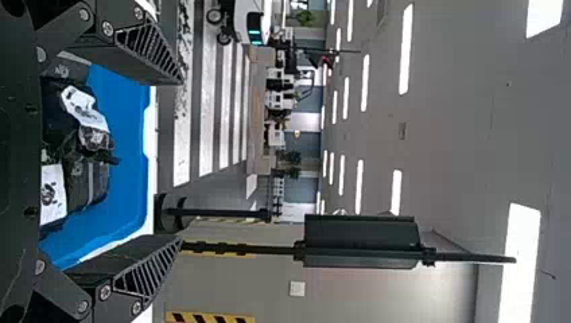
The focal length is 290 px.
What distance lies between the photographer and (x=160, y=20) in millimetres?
2201

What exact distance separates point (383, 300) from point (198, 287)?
1.62 metres

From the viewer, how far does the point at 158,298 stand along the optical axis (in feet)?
7.74

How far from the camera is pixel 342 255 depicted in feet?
5.69

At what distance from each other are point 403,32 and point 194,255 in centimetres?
428.3

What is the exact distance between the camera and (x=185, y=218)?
2.96 metres

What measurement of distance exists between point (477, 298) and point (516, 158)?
1287 millimetres

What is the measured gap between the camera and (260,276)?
252.7 centimetres

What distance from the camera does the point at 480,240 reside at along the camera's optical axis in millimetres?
2497

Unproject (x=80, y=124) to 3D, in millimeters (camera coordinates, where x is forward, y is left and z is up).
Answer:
(357, 254, 45)

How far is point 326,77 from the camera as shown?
1029.9cm

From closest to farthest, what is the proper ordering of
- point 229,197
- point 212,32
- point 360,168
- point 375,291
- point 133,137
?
point 133,137 < point 375,291 < point 212,32 < point 229,197 < point 360,168

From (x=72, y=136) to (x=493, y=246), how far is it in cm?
284.7

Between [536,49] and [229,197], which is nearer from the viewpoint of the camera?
[536,49]

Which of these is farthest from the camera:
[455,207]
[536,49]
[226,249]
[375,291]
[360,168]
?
[360,168]

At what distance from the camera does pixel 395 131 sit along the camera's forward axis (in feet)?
15.56

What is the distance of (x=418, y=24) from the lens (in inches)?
160.65

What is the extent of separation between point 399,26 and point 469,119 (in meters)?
2.73

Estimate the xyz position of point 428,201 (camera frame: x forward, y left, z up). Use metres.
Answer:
(3.482, -1.716, -0.490)

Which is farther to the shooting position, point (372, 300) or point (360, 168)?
point (360, 168)

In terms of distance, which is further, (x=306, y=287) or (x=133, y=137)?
(x=306, y=287)

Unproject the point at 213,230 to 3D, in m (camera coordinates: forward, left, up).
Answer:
(2.874, 0.714, -0.696)

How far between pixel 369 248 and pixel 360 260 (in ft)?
0.45
